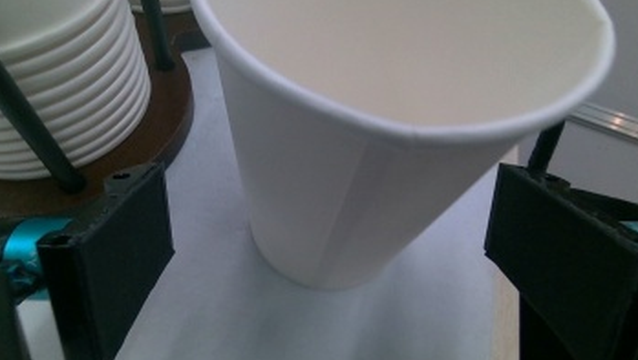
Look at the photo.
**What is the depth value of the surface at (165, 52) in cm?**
About 15.3cm.

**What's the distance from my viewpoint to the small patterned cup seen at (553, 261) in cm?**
I don't see any small patterned cup in this image.

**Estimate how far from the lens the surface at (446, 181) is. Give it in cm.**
The depth is 6.5cm.

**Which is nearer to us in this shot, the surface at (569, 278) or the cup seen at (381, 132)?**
Going with the cup seen at (381, 132).

